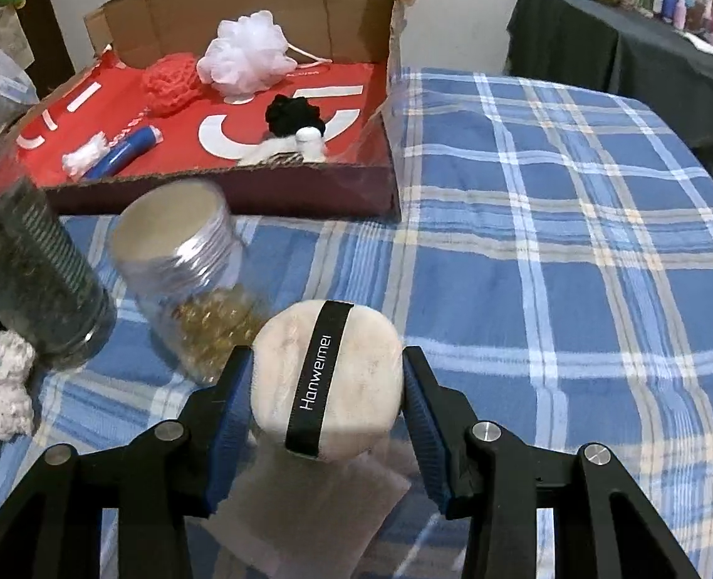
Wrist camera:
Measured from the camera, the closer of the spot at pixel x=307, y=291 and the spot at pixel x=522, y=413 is the spot at pixel x=522, y=413.
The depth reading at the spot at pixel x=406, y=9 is 1006 mm.
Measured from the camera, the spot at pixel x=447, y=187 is 224 mm away.
